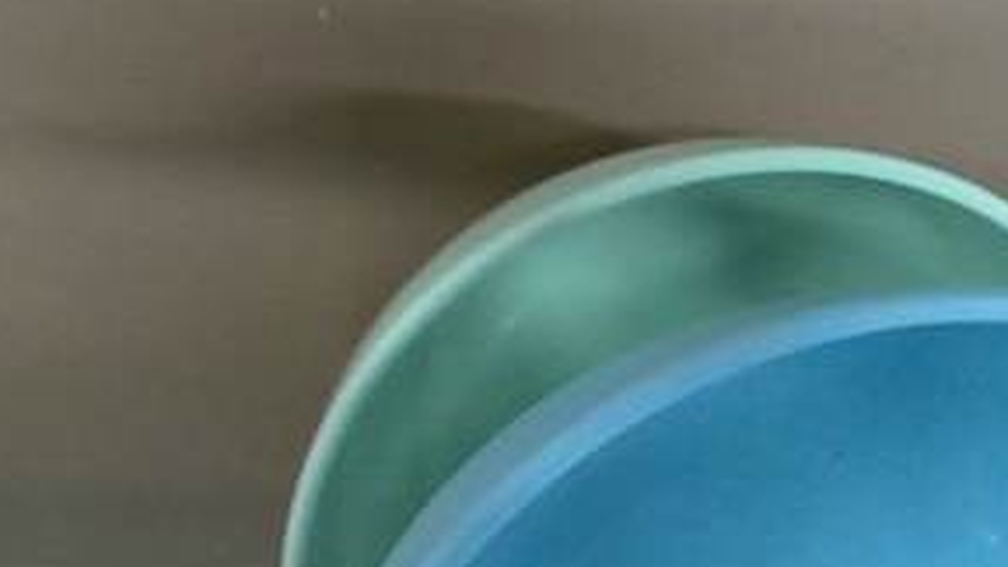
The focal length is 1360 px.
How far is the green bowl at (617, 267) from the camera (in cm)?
20.3
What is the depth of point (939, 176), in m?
0.202
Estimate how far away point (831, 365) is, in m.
0.173
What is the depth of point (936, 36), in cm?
22.7
